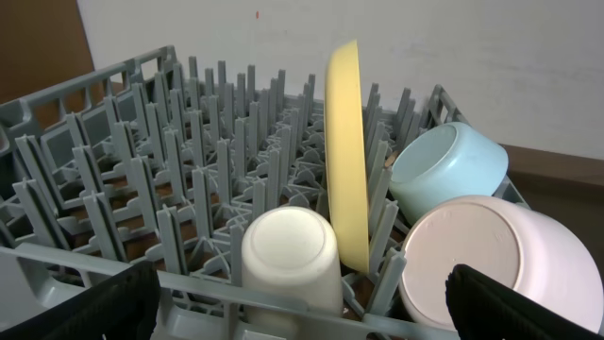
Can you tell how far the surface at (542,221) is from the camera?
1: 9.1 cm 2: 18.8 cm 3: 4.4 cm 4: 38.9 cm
2: 18.8 cm

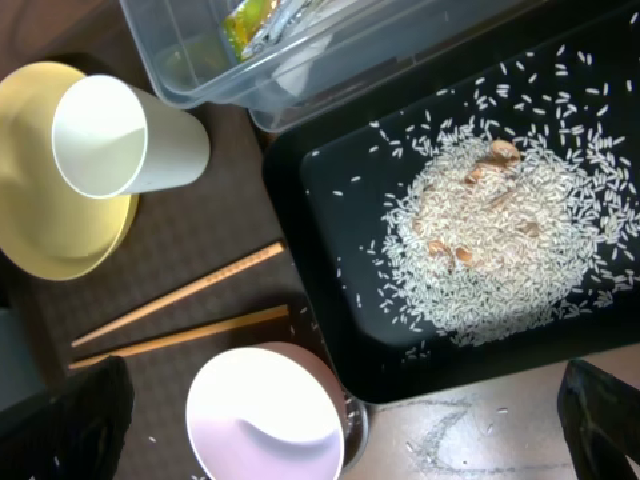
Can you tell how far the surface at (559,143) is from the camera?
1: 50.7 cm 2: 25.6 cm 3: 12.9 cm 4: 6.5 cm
2: 25.6 cm

